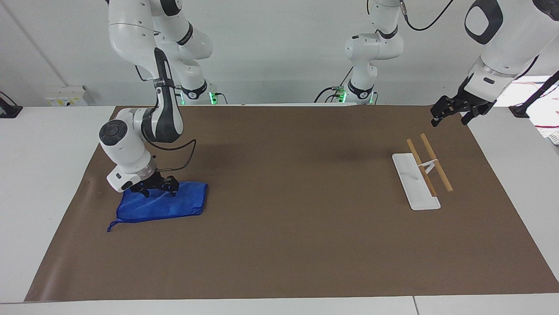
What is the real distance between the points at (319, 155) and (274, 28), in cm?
92.8
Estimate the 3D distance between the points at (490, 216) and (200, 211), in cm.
101.9
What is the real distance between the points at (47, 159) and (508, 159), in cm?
185.0
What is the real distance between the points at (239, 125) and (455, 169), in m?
0.90
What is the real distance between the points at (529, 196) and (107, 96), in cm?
242.4
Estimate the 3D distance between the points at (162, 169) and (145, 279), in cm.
39.0
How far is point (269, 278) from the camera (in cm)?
81.4
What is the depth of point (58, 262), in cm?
82.6
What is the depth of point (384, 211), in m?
0.94
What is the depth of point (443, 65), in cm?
185.0
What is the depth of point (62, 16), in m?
1.47
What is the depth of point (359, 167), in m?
1.06
